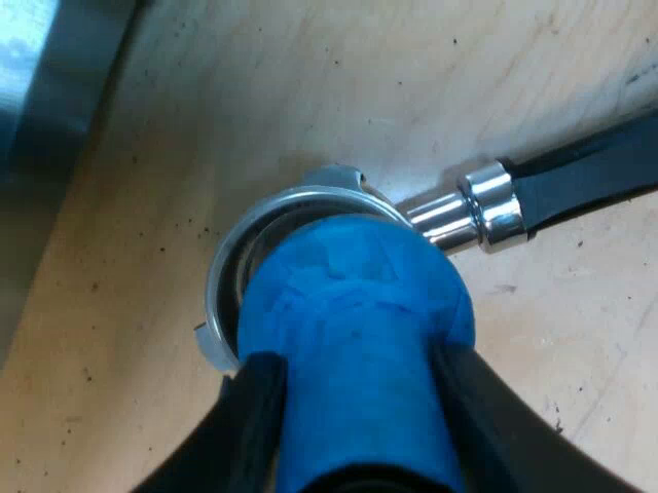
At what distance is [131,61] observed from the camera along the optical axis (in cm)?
18.6

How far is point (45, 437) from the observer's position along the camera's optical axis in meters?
0.199

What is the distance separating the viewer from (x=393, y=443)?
80 mm

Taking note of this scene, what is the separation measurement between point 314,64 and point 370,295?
0.328 feet

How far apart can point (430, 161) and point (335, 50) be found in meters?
0.044

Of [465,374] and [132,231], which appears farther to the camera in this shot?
[132,231]

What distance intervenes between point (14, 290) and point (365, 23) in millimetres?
128

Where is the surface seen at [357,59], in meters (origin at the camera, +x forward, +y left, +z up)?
(0.190, -0.006, 0.062)

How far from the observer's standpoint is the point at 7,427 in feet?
0.649

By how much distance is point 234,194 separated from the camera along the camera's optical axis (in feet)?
0.633

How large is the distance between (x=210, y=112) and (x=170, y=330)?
69 millimetres

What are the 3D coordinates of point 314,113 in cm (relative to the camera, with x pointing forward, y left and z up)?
(19.1, 0.7, 4.6)

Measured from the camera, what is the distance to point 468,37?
0.191m

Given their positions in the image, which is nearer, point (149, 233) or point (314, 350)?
point (314, 350)

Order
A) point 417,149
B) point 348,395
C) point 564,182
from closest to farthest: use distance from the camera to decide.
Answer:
point 348,395 → point 564,182 → point 417,149

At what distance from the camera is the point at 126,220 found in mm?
192

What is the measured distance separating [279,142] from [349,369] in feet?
0.373

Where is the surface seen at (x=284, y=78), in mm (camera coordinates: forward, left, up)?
(189, 16, 56)

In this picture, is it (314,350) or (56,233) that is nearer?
(314,350)

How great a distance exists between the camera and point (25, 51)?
0.441ft

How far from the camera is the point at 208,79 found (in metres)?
0.188

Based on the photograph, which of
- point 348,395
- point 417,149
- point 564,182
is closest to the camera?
point 348,395

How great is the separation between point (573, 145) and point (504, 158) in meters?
0.019
